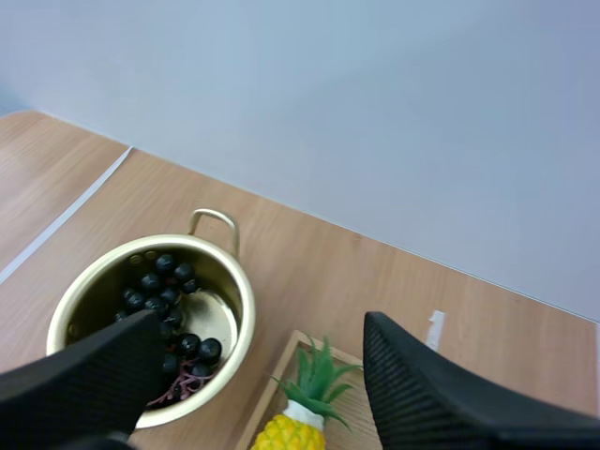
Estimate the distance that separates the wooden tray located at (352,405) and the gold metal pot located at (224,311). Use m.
0.143
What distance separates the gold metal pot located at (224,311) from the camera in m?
0.342
